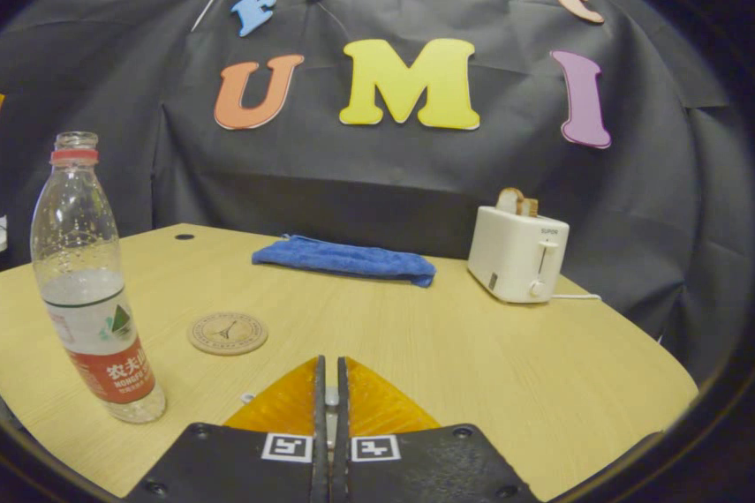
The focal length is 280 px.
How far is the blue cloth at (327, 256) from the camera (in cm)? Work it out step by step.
Actual size ≈ 35.1 cm
Opposite edges: (263, 248), (436, 272)
Apparent size = √((436 − 263)² + (272 − 248)²) = 175 px
Distance = focal length × actual size / apparent size = 280 × 35.1 / 175 = 56.2 cm
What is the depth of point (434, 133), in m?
0.597
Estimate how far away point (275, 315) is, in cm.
34.4
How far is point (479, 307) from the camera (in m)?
0.390
